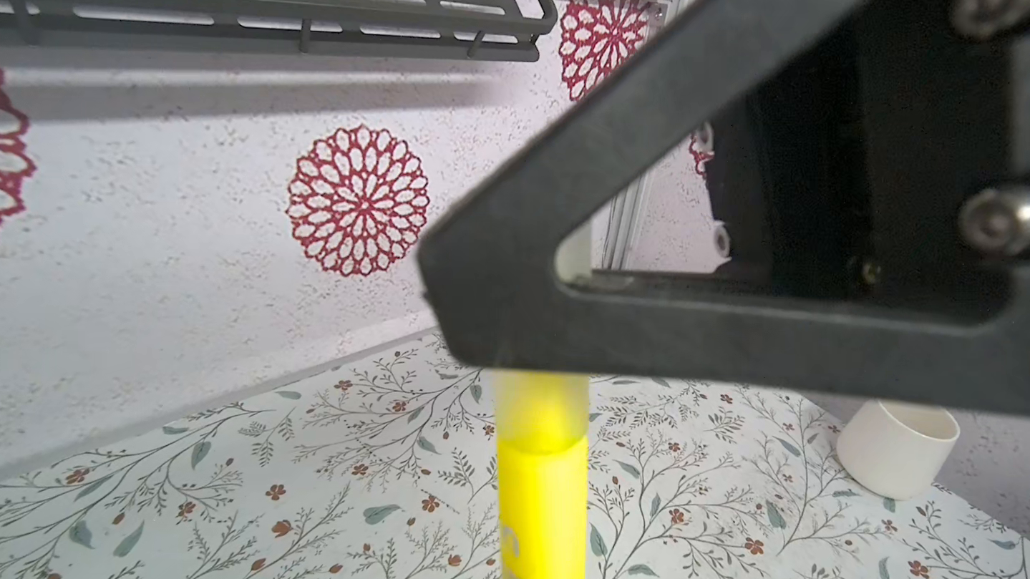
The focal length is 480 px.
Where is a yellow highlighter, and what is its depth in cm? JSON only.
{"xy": [543, 403], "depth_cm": 7.4}
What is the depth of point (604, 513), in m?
0.48
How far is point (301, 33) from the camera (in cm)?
36.4
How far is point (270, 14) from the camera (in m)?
0.35
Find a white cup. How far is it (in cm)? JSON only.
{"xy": [897, 441], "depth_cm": 50.4}
